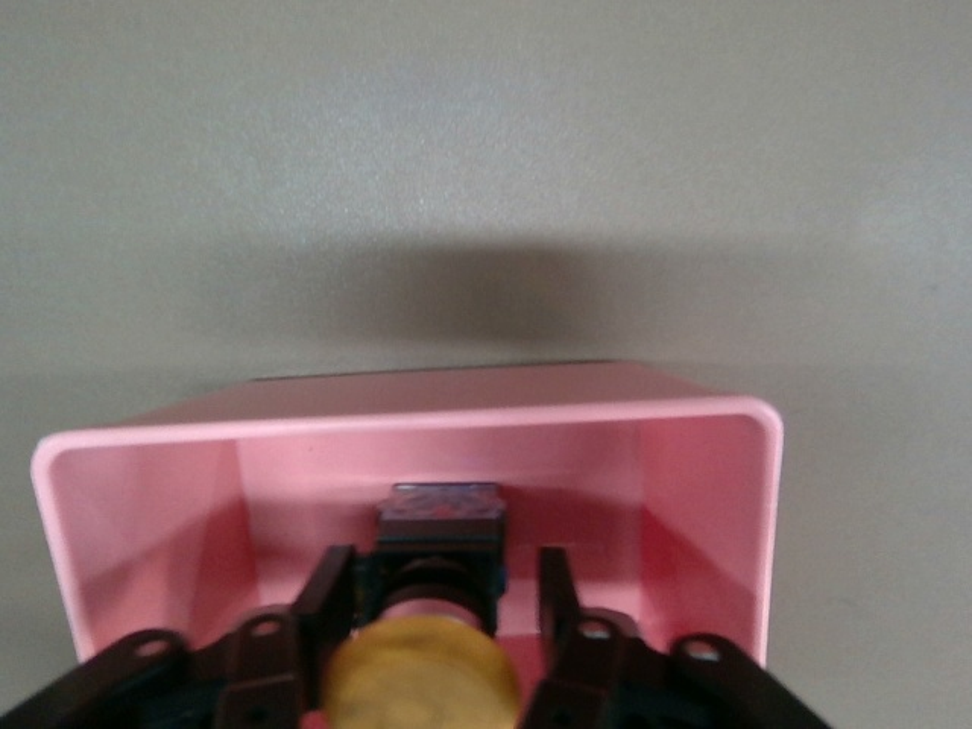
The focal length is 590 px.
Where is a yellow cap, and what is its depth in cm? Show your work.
Location: (416, 672)
Opposite edges: (328, 672), (514, 672)
Apparent size = 514 − 328 = 186 px
Actual size ≈ 3.5 cm
Depth = focal length × actual size / apparent size = 590 × 3.5 / 186 = 11.1 cm
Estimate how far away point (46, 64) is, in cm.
16.0
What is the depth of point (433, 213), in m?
0.171
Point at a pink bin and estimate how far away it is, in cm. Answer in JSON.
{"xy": [190, 515], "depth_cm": 15.4}
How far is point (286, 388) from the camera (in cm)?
15.8
